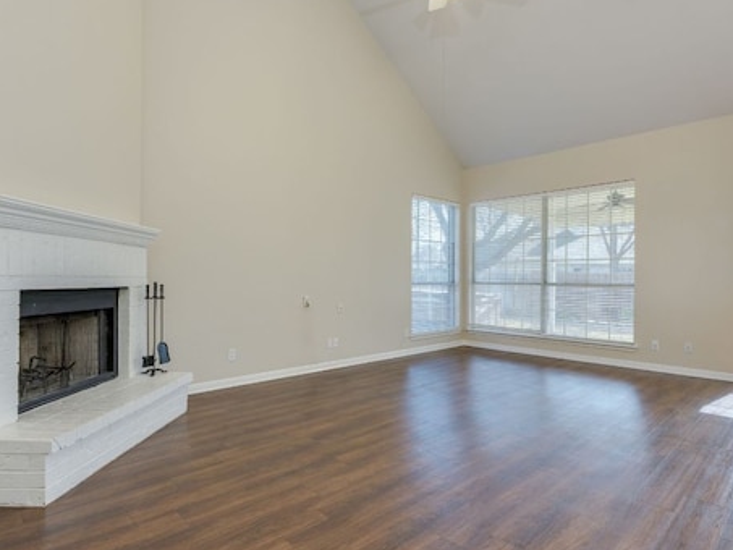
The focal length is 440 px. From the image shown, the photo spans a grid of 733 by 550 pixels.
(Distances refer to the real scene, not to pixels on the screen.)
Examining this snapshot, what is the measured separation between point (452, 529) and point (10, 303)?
2.71 m

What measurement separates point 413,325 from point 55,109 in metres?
4.96

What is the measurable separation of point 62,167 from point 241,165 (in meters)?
1.91

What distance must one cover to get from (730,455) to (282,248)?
4.30m

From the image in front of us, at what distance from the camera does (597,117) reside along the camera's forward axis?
18.6 ft

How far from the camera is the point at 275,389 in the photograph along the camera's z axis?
15.1ft

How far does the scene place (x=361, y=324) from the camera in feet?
19.4

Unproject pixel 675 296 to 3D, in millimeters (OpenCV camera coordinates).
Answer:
(3751, 267, 5350)

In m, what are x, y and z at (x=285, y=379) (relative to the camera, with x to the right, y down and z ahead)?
(-0.91, 1.18, 5.01)

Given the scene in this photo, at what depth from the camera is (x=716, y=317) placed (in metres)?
5.06

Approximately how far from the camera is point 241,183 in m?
4.72

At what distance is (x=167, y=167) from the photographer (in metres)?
4.18

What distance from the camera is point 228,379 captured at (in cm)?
462

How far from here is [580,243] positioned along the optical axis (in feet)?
20.4

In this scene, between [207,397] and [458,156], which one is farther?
[458,156]

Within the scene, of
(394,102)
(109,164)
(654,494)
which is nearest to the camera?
(654,494)

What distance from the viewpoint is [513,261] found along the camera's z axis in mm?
6937

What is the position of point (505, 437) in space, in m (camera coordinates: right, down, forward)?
(1.03, 1.20, 3.26)

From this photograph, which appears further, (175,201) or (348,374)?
(348,374)

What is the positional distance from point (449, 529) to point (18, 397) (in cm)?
262

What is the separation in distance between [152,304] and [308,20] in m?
3.75

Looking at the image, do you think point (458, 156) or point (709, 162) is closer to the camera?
point (709, 162)

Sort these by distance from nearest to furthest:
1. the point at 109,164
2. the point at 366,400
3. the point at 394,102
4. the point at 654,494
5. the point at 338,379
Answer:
the point at 654,494 → the point at 109,164 → the point at 366,400 → the point at 338,379 → the point at 394,102
